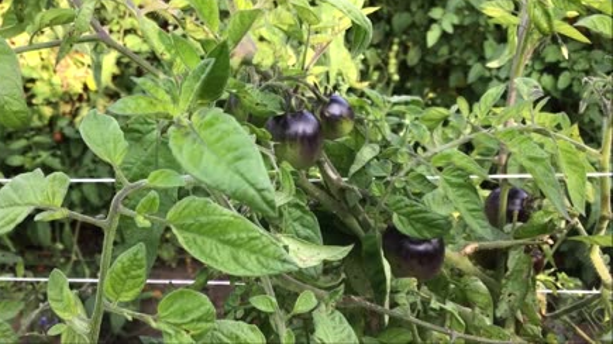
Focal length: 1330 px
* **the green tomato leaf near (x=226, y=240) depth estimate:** 74.5 cm
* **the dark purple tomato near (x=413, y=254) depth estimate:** 99.6 cm
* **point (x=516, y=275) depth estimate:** 105.0 cm
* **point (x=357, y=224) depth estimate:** 103.0 cm
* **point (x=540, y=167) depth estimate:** 95.0 cm
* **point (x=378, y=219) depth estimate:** 103.3 cm
